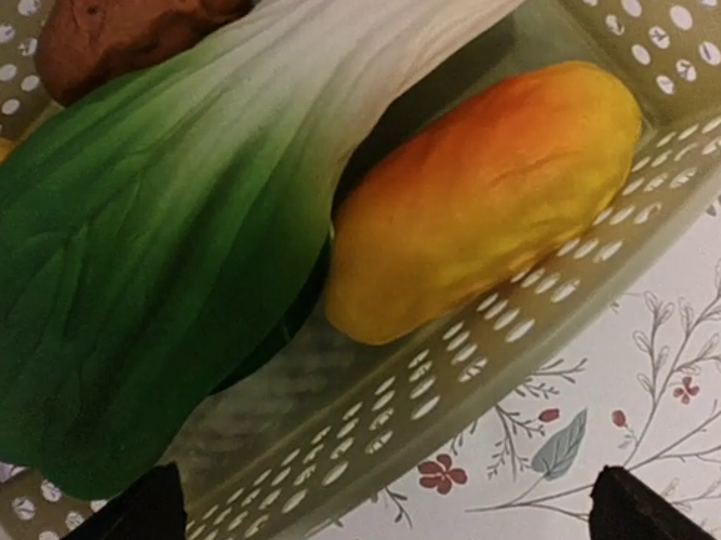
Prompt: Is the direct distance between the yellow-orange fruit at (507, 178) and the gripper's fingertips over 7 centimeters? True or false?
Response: True.

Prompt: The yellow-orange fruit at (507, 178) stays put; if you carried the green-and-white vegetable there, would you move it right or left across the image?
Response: Right.

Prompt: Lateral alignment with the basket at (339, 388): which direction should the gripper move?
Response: Left.

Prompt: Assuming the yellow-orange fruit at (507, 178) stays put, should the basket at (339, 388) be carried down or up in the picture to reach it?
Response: Up.

